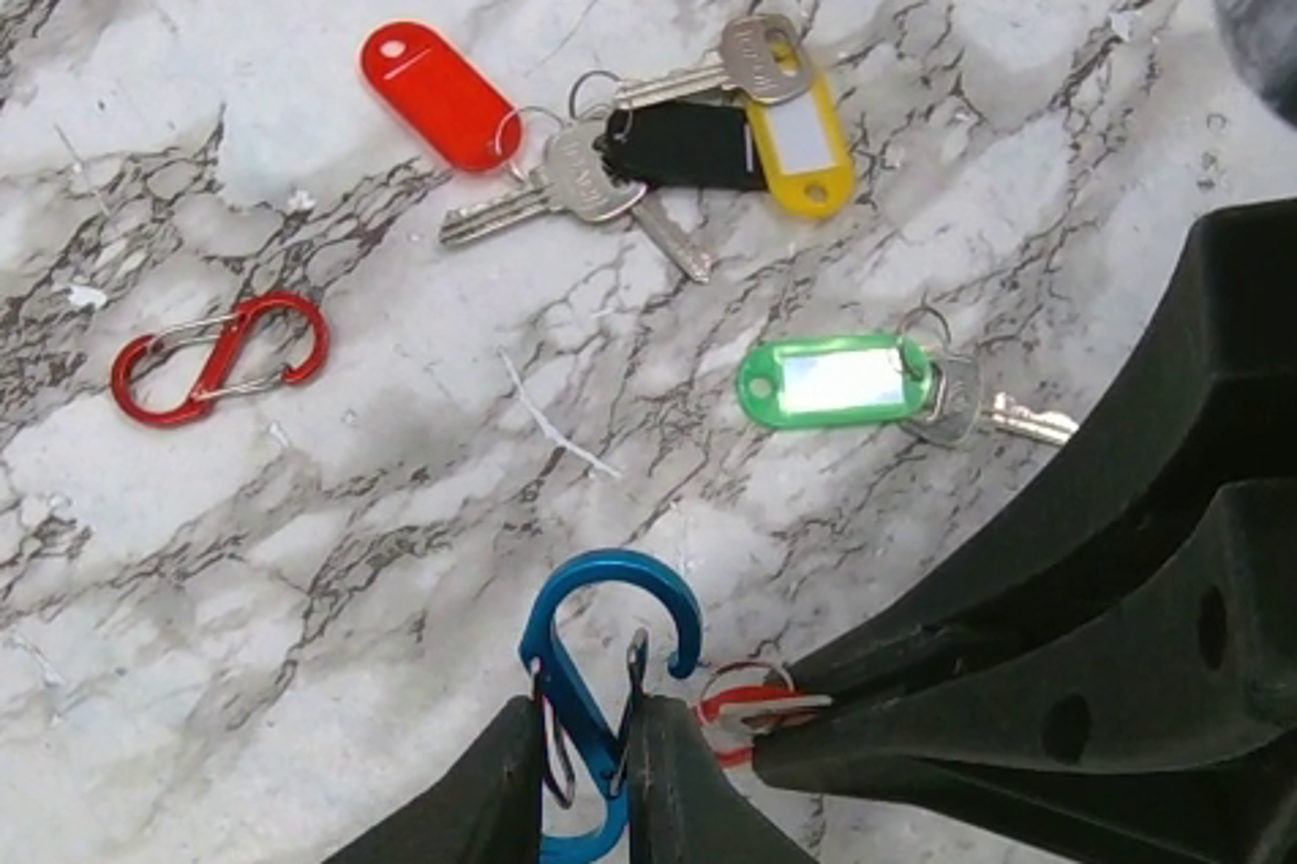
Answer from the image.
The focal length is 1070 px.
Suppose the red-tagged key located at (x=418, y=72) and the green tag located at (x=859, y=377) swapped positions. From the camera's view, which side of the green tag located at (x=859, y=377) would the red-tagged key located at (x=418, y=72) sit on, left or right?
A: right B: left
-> A: right
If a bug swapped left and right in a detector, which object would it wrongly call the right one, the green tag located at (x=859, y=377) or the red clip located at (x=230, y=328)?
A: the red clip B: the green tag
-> A: the red clip
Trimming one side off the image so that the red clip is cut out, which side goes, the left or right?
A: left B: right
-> A: left
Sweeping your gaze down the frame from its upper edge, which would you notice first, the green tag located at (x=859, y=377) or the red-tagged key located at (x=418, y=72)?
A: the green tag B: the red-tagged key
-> B: the red-tagged key
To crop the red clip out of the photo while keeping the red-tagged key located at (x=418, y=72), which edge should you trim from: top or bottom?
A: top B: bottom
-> B: bottom
